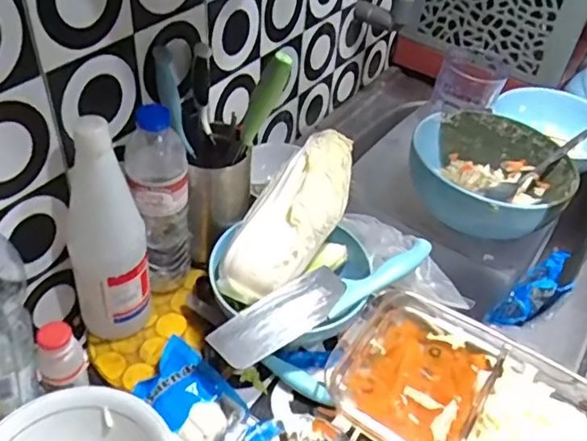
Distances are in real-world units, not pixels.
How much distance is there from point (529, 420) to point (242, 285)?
1.014 ft

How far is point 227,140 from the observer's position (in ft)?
2.143

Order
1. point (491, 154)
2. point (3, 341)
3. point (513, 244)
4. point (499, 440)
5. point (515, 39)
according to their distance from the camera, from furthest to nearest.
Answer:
point (515, 39)
point (491, 154)
point (513, 244)
point (499, 440)
point (3, 341)

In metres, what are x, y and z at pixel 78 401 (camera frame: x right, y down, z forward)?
(-0.192, 0.161, 0.521)

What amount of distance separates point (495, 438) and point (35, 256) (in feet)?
1.521

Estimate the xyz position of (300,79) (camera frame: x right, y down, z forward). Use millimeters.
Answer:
(9, -195, 808)

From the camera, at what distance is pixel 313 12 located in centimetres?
74.4

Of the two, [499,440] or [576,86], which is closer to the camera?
[499,440]

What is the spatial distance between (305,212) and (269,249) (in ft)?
0.173

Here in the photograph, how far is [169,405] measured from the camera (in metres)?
0.550

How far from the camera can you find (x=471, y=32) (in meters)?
0.928

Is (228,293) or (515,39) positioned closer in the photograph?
(228,293)

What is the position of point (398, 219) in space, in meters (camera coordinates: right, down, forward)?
(0.133, -0.002, 0.735)

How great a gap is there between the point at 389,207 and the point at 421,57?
37.9 centimetres

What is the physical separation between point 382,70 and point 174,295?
22.36 inches

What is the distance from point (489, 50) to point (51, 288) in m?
0.731

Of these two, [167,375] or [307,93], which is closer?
[167,375]

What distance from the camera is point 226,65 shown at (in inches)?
25.62

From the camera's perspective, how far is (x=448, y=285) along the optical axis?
70.4 cm

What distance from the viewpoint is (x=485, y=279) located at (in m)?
0.709

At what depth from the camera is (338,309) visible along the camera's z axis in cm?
58.4

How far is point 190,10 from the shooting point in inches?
22.31

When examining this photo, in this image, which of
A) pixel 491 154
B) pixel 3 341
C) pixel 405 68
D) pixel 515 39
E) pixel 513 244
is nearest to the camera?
pixel 3 341
